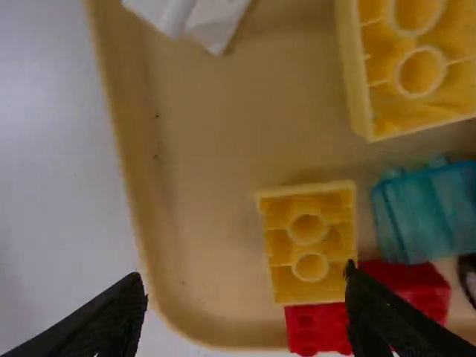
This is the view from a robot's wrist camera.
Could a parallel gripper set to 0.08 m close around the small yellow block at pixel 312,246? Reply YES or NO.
YES
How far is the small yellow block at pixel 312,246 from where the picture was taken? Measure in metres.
I'd estimate 0.105 m.
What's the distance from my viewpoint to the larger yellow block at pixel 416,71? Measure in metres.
0.081 m.
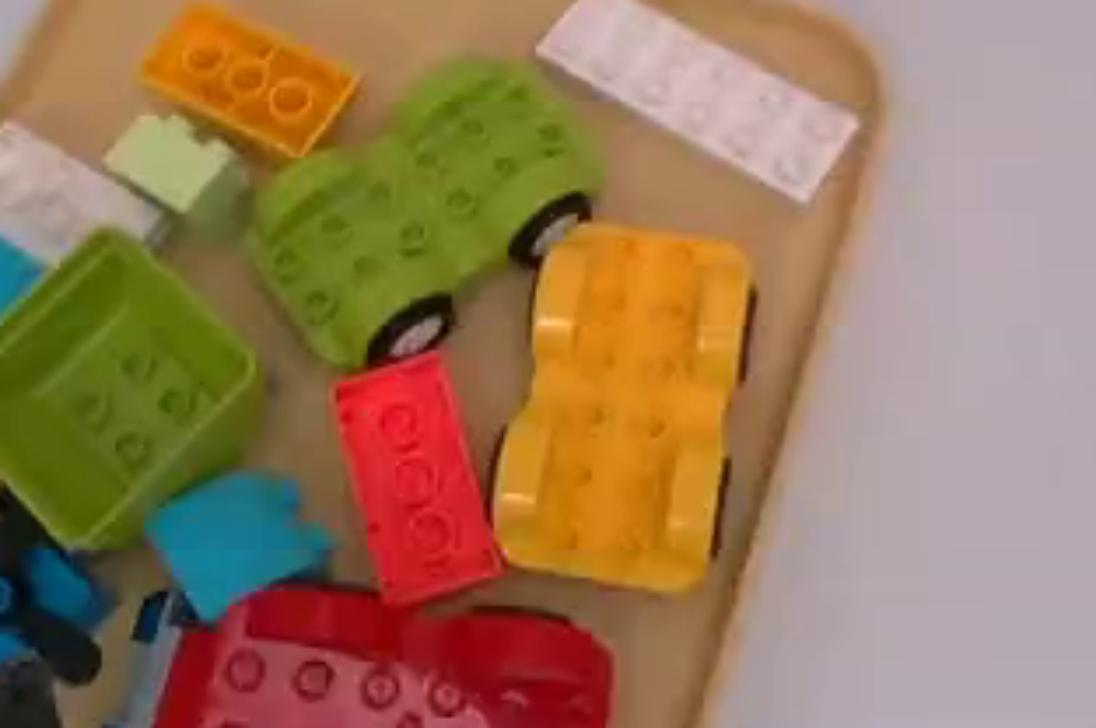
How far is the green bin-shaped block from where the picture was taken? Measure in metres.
I'd estimate 0.366 m.
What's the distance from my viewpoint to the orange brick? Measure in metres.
0.409 m.
